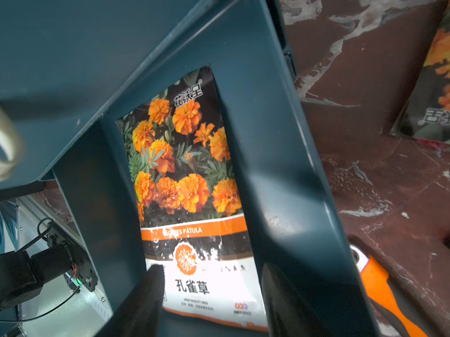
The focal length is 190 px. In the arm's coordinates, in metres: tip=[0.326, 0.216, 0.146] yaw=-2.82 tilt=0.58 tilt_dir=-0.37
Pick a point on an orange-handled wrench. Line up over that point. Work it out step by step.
Orange-handled wrench: pixel (390, 301)
Spot straight below the gripper: (239, 238)
Offset right in the picture ≈ 0.110 m
Offset up in the picture ≈ -0.065 m
Picture right, in the arm's axes = (cos(yaw), sin(yaw)) = (cos(-2.82), sin(-2.82)) = (-0.949, -0.316)
Picture up, in the arm's axes = (-sin(yaw), cos(yaw)) = (0.316, -0.949)
Move = offset right × picture right + offset up × picture up = 0.110 × (-0.949, -0.316) + (-0.065) × (0.316, -0.949) = (-0.125, 0.027) m
Target = tip + move = (0.326, 0.216) + (-0.125, 0.027) = (0.201, 0.243) m
Length of the move = √((-0.125)² + 0.027²) = 0.128 m
Lined up before moving (within 0.02 m)? 0.128 ≥ 0.02, so no
